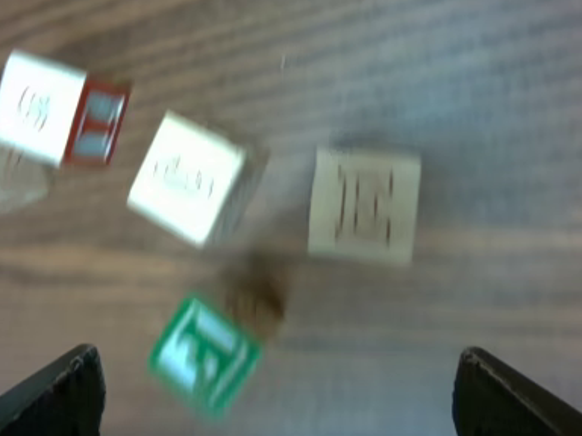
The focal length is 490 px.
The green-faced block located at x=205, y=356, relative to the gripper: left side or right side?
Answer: left
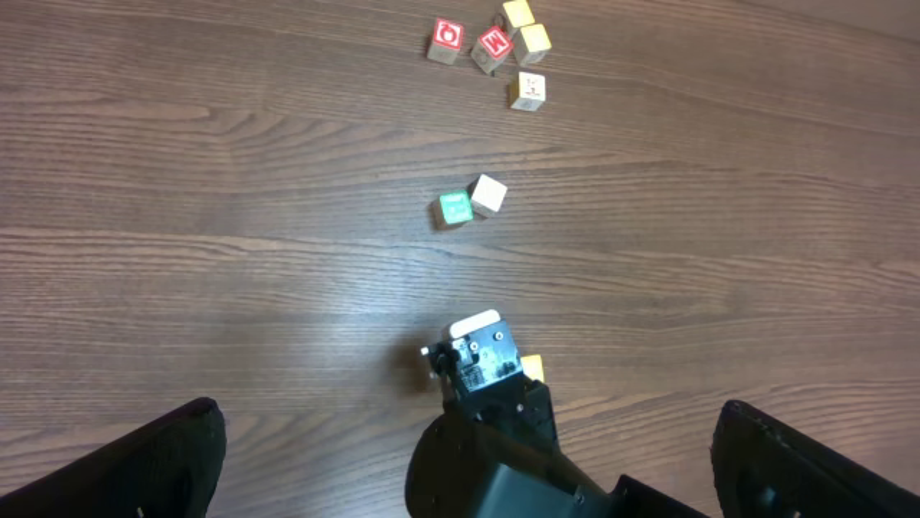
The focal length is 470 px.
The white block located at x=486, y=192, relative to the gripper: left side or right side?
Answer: right
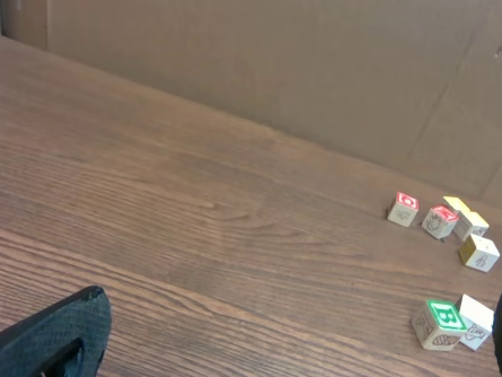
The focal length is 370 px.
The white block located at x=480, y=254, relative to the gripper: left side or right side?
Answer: right
